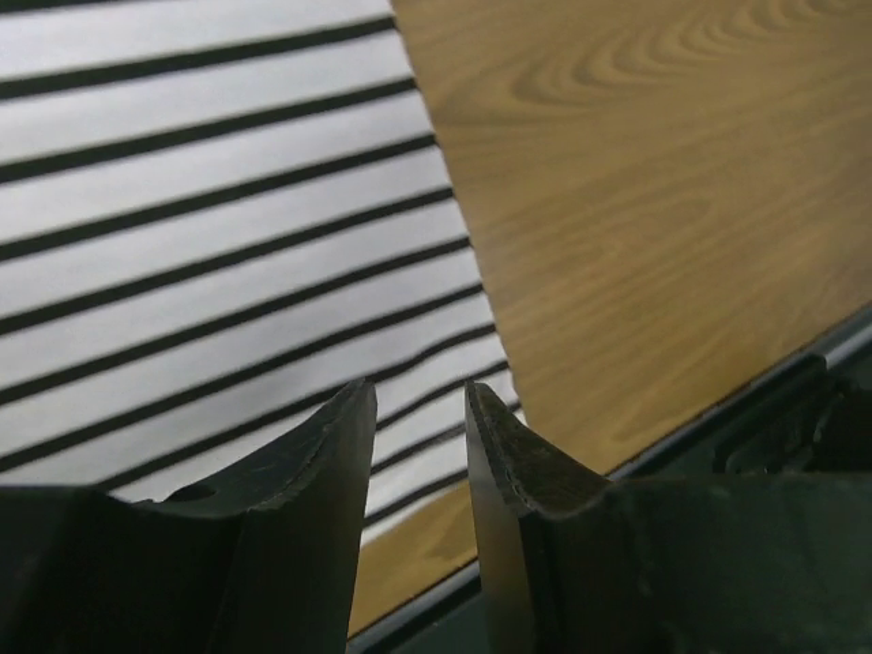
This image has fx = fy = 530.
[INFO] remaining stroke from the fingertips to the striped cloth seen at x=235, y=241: 47mm
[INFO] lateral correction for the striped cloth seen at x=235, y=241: Left
